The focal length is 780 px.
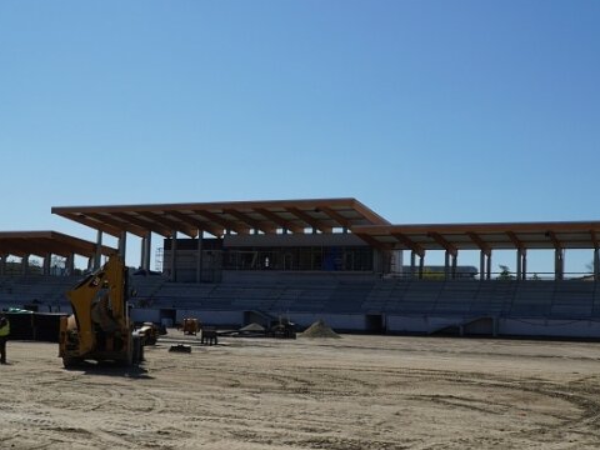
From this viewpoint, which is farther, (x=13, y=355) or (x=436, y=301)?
(x=436, y=301)

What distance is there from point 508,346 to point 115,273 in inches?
1033

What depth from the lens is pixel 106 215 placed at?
224 feet

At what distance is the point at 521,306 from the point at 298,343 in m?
22.1

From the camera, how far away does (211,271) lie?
73397 mm

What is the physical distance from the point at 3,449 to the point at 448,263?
5972 cm

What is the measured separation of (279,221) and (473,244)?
55.3ft

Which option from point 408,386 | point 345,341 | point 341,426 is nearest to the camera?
point 341,426

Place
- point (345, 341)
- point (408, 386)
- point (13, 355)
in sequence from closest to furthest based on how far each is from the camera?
1. point (408, 386)
2. point (13, 355)
3. point (345, 341)

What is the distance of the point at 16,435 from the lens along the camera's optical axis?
11183 millimetres

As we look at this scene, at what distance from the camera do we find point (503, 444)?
1139cm

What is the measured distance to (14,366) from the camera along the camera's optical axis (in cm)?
2241

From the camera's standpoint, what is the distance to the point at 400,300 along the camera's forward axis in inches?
2403

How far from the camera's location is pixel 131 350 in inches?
921

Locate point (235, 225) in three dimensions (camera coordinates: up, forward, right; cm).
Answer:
(-7, 7100, -587)

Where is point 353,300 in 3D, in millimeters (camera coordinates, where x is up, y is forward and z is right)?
(-6026, 62243, 4218)

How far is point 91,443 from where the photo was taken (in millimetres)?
10816

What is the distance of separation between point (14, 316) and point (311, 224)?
1390 inches

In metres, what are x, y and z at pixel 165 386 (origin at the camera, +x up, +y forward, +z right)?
(-3.77, 18.07, -3.13)

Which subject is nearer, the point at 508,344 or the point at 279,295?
the point at 508,344

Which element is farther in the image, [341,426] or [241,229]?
[241,229]

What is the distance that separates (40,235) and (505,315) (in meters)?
42.0

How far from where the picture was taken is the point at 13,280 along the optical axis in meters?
78.0
